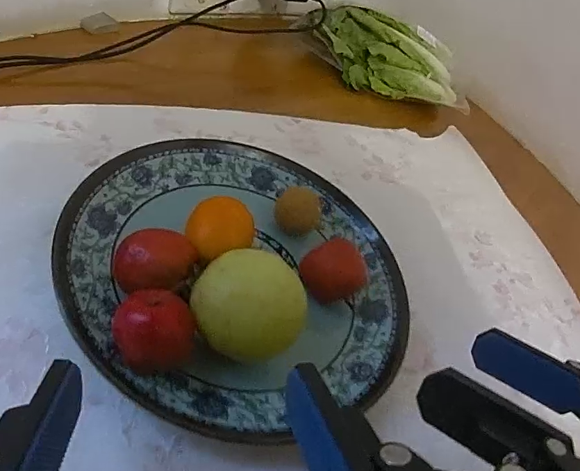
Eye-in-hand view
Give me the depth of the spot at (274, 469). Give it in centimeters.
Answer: 15.2
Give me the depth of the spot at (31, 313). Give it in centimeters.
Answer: 15.5
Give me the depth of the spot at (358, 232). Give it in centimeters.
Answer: 25.0
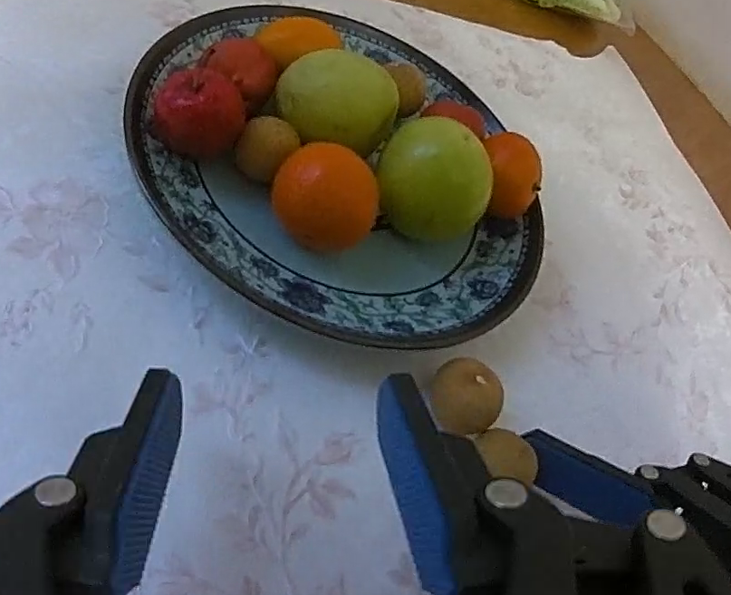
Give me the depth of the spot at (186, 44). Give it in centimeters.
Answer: 20.2
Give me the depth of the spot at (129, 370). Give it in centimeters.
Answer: 14.8
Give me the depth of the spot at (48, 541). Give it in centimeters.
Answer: 6.3
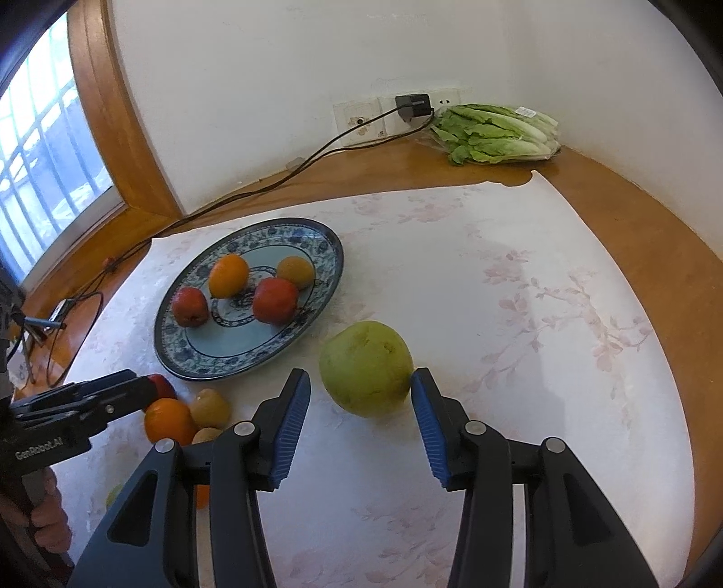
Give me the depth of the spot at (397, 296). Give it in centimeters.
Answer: 19.0
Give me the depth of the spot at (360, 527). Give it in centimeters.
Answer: 9.9
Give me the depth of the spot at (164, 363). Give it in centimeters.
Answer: 16.1
